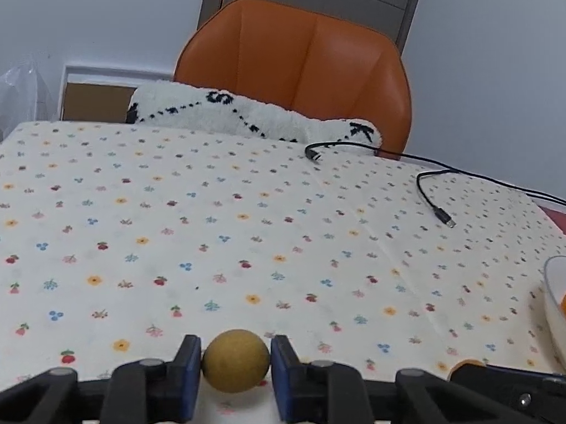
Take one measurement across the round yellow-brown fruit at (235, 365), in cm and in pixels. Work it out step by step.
Real size ≈ 2.5 cm
Opposite edges: (235, 329), (235, 392)
Apparent size = 392 − 329 = 63 px
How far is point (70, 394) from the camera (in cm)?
8.8
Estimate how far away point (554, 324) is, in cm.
23.3
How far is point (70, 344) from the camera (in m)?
0.180
